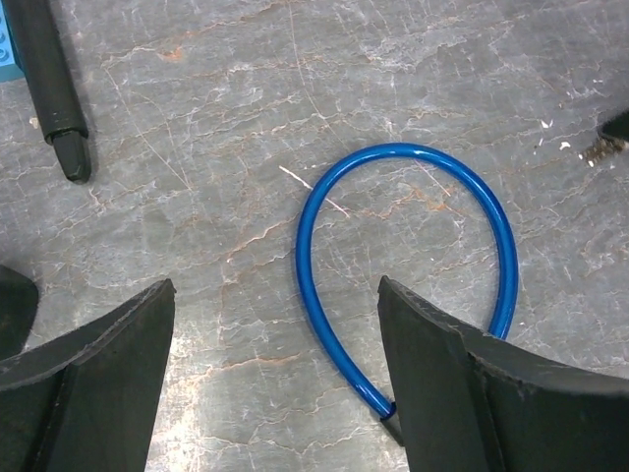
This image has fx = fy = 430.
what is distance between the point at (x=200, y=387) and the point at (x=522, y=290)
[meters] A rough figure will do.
They're about 0.26m apart.
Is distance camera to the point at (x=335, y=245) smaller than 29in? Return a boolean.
true
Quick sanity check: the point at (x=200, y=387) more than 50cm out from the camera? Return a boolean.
false
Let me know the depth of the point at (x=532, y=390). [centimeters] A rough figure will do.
6cm from the camera.
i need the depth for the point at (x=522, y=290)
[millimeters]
I'd say 357mm.
